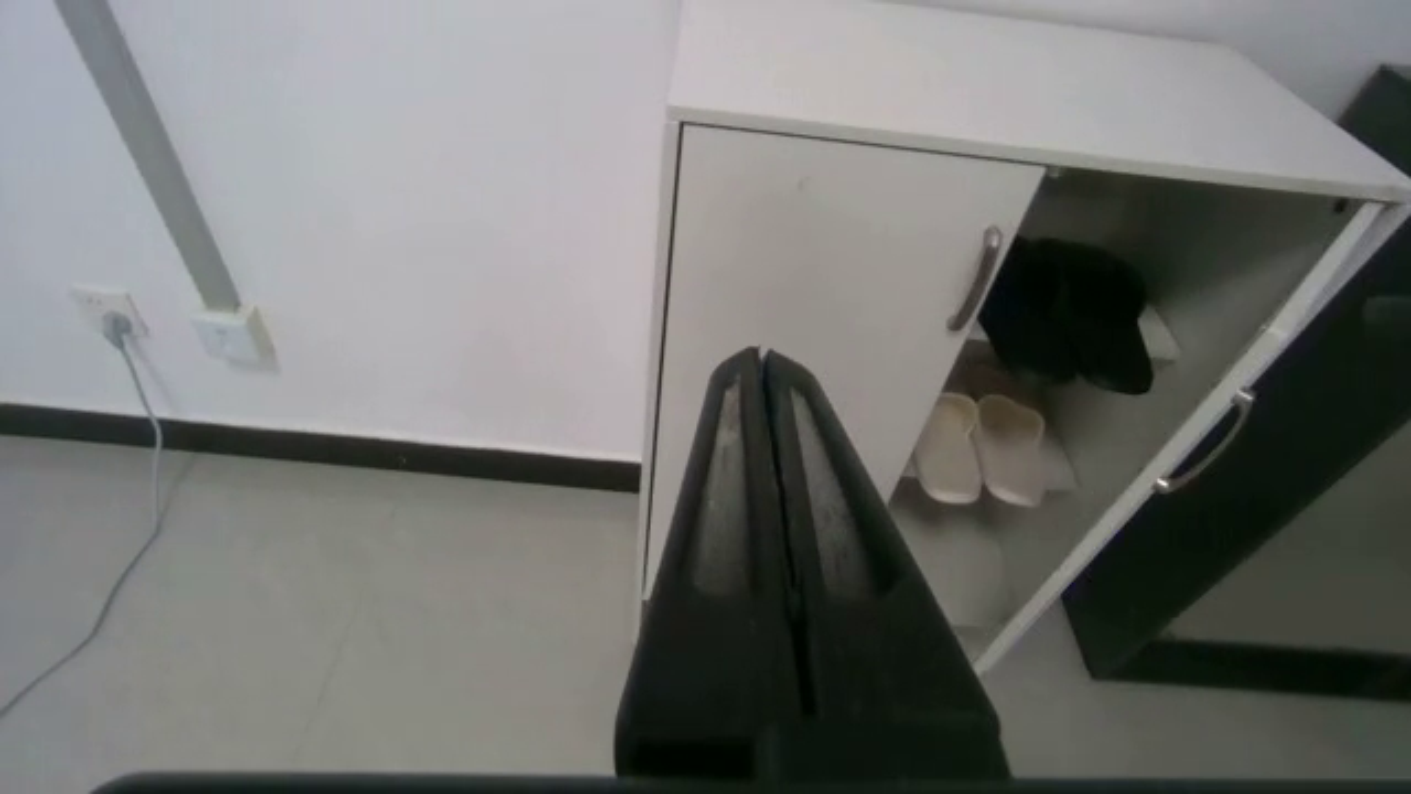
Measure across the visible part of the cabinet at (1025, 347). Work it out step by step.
Real size ≈ 40.7 cm
Opposite edges: (655, 300), (1255, 377)
Size in pixels = √((1255 - 655)² + (377 - 300)²) = 605 px
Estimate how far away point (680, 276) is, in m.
0.428
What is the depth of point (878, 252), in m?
0.419
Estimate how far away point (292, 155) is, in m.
0.637
